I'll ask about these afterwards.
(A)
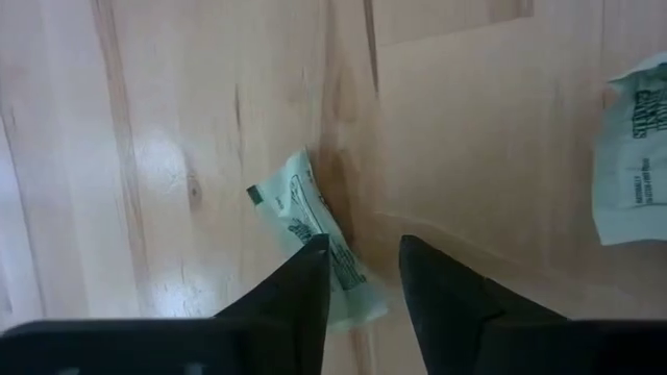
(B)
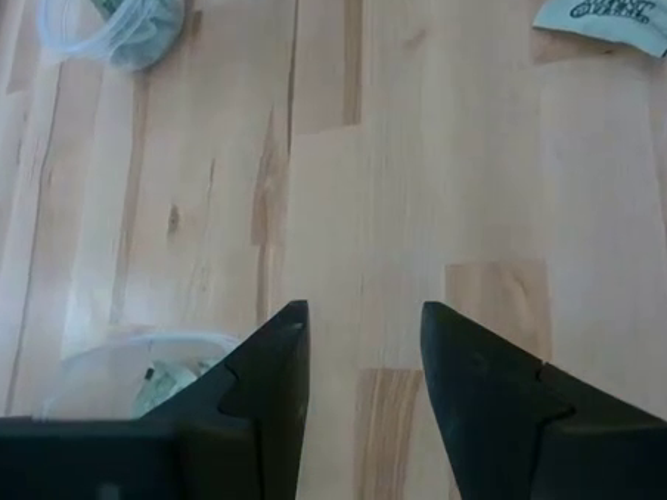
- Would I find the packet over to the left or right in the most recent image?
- right
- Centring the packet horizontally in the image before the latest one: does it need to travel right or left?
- left
